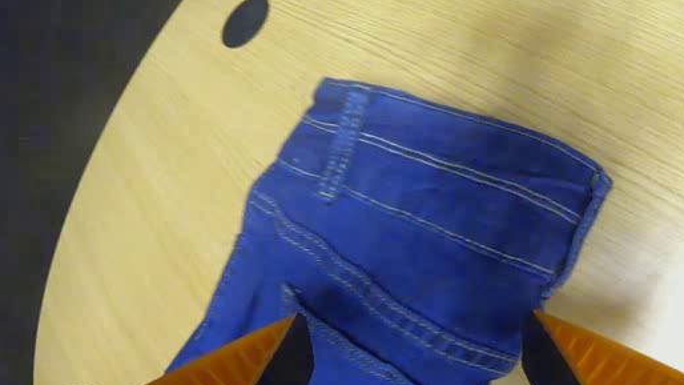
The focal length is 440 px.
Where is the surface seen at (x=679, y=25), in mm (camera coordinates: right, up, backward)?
(173, 94, -152)

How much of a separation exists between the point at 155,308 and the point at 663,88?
0.374 meters

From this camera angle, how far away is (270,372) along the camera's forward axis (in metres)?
0.116

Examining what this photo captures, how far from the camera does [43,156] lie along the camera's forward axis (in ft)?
1.156

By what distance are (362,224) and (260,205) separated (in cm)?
7.0

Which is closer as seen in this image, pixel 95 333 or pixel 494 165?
pixel 494 165

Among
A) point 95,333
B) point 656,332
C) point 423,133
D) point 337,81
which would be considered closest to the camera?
point 656,332

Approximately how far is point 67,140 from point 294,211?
0.295 meters

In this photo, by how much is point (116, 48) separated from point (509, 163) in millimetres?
367

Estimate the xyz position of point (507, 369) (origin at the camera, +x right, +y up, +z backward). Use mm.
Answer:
(68, -90, -162)

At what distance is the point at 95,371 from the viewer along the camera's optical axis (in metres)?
0.358

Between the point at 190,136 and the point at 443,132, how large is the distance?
0.207 metres

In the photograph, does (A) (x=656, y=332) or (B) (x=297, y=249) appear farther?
(B) (x=297, y=249)

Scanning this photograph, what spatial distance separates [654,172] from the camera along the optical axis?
15.3cm

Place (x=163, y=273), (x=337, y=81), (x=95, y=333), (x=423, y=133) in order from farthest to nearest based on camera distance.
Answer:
1. (x=95, y=333)
2. (x=163, y=273)
3. (x=337, y=81)
4. (x=423, y=133)

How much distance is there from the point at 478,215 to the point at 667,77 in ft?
0.404

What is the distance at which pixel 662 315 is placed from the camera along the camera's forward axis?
0.461 ft

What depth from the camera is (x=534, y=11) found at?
19.7 centimetres

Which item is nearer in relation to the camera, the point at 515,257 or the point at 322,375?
the point at 515,257

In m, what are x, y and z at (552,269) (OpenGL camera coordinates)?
(0.088, -0.040, -0.163)

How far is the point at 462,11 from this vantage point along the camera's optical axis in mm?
220

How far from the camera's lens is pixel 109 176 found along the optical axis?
381 mm

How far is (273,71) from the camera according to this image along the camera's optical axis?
286 mm
